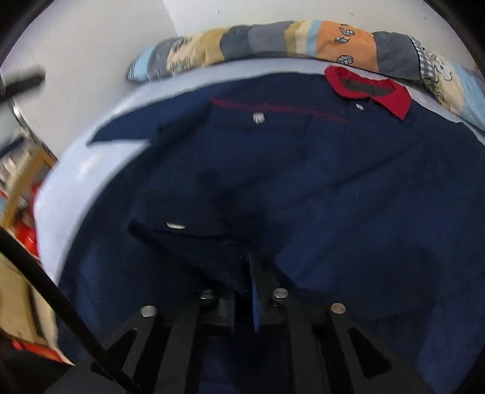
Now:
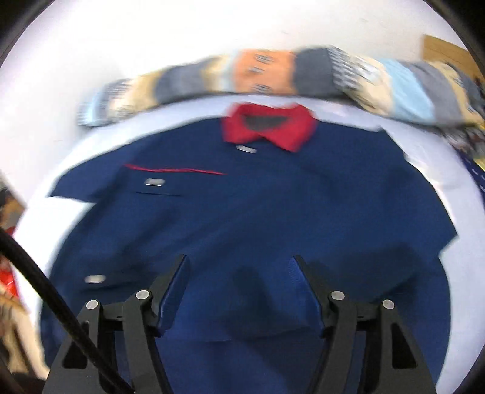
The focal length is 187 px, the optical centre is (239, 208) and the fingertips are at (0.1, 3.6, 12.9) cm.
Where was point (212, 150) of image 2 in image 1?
[317, 99]
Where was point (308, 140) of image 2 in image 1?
[410, 113]
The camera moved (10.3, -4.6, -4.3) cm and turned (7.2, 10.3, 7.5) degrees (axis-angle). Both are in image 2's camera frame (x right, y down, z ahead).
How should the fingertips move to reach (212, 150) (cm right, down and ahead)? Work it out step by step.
Match in image 1: (317, 99)
Lens distortion: too large to triangulate
Depth ≈ 30.1 cm
Right of the camera ≈ -4.5 cm
Down from the camera ≈ -9.7 cm
Offset = (right, down, depth) - fingertips = (-4.5, -9.7, 30.1) - (0.1, 3.6, 12.9) = (-4.6, -13.3, 17.2) cm
Between the fingers? no
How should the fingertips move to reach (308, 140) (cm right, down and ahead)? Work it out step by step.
Match in image 1: (410, 113)
Lens distortion: too large to triangulate
Depth ≈ 27.7 cm
Right of the camera ≈ 11.2 cm
Down from the camera ≈ -11.1 cm
Offset = (right, down, depth) - fingertips = (11.2, -11.1, 27.7) - (0.1, 3.6, 12.9) = (11.1, -14.7, 14.8) cm
Between the fingers? no
